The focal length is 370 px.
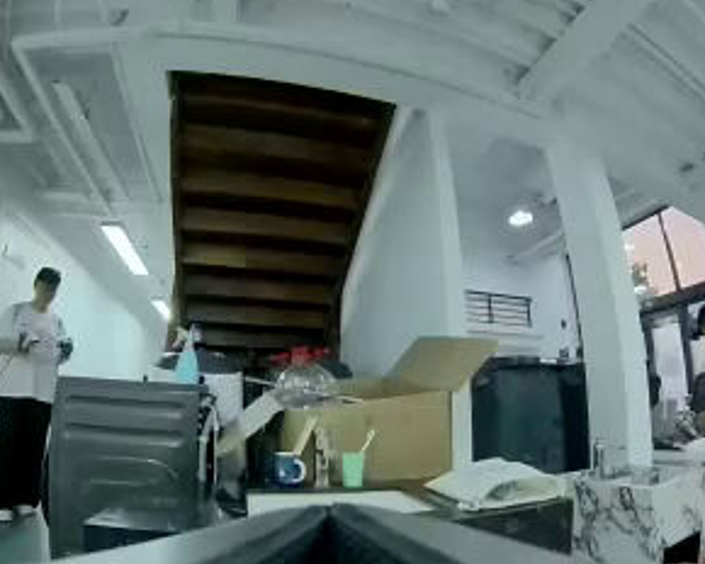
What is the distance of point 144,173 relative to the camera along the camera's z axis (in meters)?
2.50

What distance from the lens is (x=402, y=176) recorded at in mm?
2222

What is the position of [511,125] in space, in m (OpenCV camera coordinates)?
(0.921, -0.918, 1.993)

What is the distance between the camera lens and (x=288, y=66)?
5.400 ft

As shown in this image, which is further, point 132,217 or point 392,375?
point 132,217

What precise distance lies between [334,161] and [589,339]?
5.738ft

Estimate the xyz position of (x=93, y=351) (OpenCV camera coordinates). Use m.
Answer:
(-2.804, 0.703, 3.390)

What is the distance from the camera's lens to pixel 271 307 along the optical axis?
113.82 inches

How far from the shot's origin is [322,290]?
9.320ft

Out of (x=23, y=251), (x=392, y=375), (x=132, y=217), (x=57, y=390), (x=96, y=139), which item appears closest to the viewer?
(x=57, y=390)

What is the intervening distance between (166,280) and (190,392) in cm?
301.4

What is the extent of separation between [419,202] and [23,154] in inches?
108.25

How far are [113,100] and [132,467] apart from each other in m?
2.03

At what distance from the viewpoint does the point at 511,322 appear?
631.1cm

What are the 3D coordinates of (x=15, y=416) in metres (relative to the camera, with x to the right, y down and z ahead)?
(-2.005, 0.760, 1.594)

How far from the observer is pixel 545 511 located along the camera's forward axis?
656 millimetres

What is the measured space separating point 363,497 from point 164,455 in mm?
642

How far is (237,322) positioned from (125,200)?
1.34 m

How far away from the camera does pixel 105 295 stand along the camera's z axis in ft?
12.28

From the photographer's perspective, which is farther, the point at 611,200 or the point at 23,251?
the point at 23,251

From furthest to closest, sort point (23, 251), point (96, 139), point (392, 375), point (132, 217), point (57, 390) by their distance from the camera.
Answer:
point (132, 217)
point (23, 251)
point (96, 139)
point (392, 375)
point (57, 390)

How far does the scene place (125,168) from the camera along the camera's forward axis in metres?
2.37

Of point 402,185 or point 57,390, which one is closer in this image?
point 57,390
